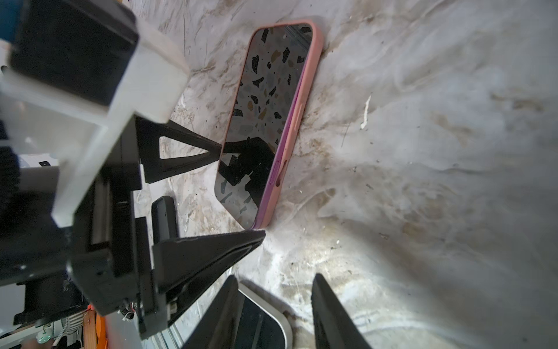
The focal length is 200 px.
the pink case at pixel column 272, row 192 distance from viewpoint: 15.3 cm.
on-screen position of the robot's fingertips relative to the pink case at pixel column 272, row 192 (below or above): Below.
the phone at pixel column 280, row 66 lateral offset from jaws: Right 0.5 cm.
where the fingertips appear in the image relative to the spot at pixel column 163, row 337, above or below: Above.
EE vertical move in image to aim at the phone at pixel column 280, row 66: Up.
